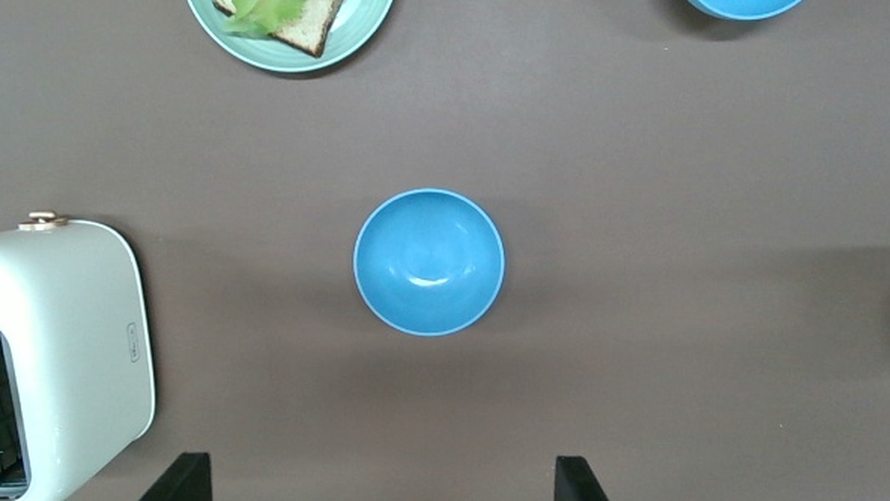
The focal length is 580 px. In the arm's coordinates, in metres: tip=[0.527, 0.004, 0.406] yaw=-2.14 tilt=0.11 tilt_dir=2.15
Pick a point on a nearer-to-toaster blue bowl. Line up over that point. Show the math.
Nearer-to-toaster blue bowl: pixel (430, 264)
Where the gripper would land: (430, 236)
Offset right in the image ≈ -0.001 m
Offset up in the image ≈ -0.027 m
Image right, in the arm's axes = (cos(yaw), sin(yaw)) = (cos(-2.14), sin(-2.14)) = (-0.539, -0.842)
Image up, in the arm's axes = (-sin(yaw), cos(yaw)) = (0.842, -0.539)
Move = offset right × image right + offset up × image up = -0.001 × (-0.539, -0.842) + (-0.027) × (0.842, -0.539) = (-0.022, 0.015) m
New position = tip + move = (0.527, 0.004) + (-0.022, 0.015) = (0.505, 0.019) m
Distance to move = √((-0.022)² + 0.015²) = 0.027 m
Lined up before the move (within 0.02 m)? 0.027 ≥ 0.02, so no
